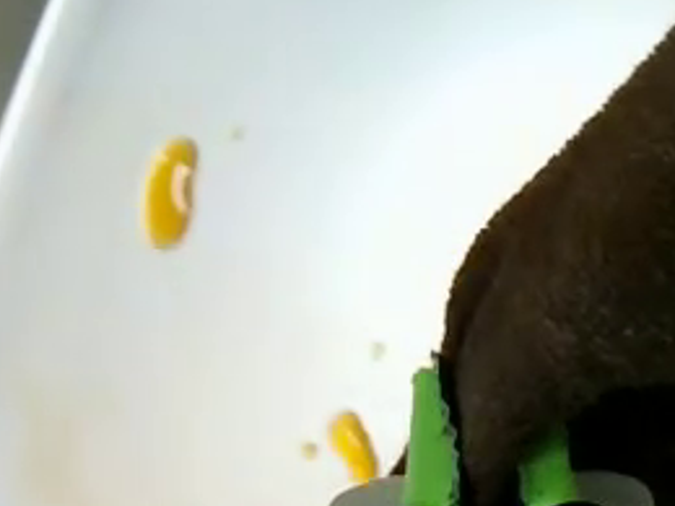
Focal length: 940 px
Estimate depth: point (536, 84). (Unit: centimetres) Answer: approximately 19.5 cm
Distance of point (393, 118) relative to point (112, 58), in centimetres? Answer: approximately 7.9 cm
Is point (595, 294) located more distant from the camera compared to point (112, 58)? Answer: no
Quick sanity check: point (393, 118) more than 10 cm out from the camera? Answer: yes
Tell me if point (123, 481) is farther away than point (637, 499). Answer: yes
